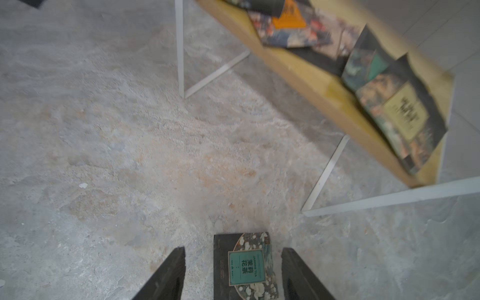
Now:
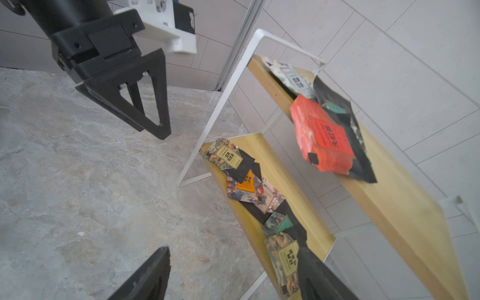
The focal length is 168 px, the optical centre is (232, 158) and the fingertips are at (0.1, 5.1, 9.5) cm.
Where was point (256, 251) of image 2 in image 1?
[342, 120]
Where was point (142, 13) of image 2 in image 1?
out of view
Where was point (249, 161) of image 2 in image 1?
out of view
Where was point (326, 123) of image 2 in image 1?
out of view
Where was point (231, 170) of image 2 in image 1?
[254, 0]
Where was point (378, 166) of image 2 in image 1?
out of view
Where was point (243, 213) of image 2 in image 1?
[300, 67]
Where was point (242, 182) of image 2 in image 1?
[281, 16]
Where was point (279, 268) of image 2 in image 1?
[392, 131]
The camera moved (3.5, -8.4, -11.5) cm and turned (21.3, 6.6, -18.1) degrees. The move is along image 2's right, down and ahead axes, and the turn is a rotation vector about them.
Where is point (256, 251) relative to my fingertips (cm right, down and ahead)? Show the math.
In image 1: (342, 120)
Lens distortion: small
Without the rotation = (342, 120) rotated by (-21.3, -6.6, 18.1) degrees = (315, 214)
Parallax in x = 315 - 256 = 59 px
Pixels from centre = 315 - 232 = 83 px
Depth = (focal length × move right - pixels from centre × move ahead) / parallax = (168 × 3.5 - 83 × (-11.5)) / 59 = (588 - (-954.5)) / 59 = 1542.5 / 59 = 26.1 cm
Right of the camera ≈ 3.8 cm
Down from the camera ≈ 13.3 cm
Offset = (right, down, depth) - fingertips = (3.8, 13.3, 26.1) - (0.1, 5.1, 9.5) = (3.7, 8.2, 16.6) cm
Between the fingers? no
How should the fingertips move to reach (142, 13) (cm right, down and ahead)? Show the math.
In image 1: out of view, so can't triangulate
Depth by eye ≈ 18.4 cm
Right of the camera ≈ -9.9 cm
Down from the camera ≈ -14.8 cm
Offset = (right, down, depth) - fingertips = (-9.9, -14.8, 18.4) - (0.1, 5.1, 9.5) = (-10.0, -19.9, 8.9) cm
Between the fingers? no
